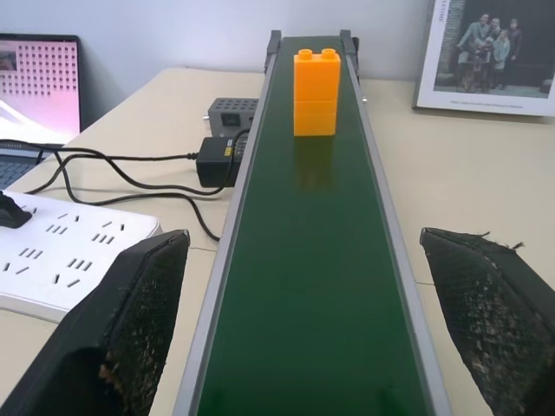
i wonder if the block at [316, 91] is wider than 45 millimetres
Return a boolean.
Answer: False
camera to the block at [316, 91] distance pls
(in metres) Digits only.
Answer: 0.249
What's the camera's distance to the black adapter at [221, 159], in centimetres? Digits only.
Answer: 32.7
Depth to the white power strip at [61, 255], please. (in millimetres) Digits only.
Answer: 244
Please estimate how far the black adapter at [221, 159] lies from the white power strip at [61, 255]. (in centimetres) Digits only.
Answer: 15.4
